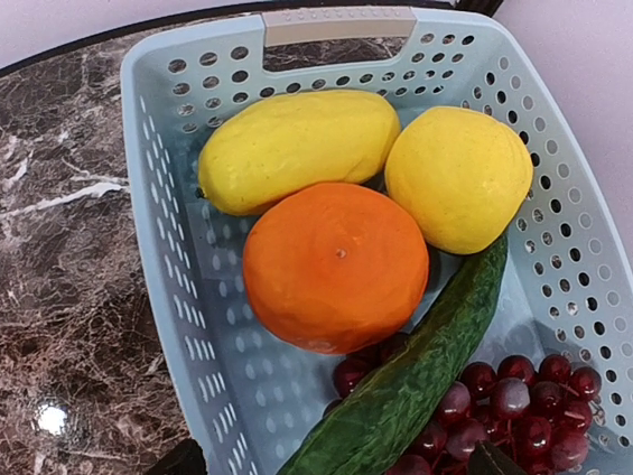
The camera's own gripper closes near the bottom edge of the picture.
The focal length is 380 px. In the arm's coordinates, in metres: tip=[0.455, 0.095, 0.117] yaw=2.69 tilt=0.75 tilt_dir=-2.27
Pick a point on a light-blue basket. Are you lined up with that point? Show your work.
Light-blue basket: at (252, 392)
Where the gripper would land, going straight down: (333, 460)
Offset right in the image ≈ -0.022 m
Offset up in the image ≈ 0.015 m
Image right, in the arm's axes = (cos(yaw), sin(yaw)) = (cos(2.69), sin(2.69)) = (-0.900, 0.436)
Image up, in the arm's axes = (-sin(yaw), cos(yaw)) = (-0.436, -0.900)
Move = offset right × image right + offset up × image up = -0.022 × (-0.900, 0.436) + 0.015 × (-0.436, -0.900) = (0.013, -0.023) m
New position = tip + move = (0.455, 0.095) + (0.013, -0.023) = (0.468, 0.072) m
Distance to move = √(0.013² + (-0.023)²) = 0.026 m
Lined up (within 0.02 m)? 0.026 ≥ 0.02, so no
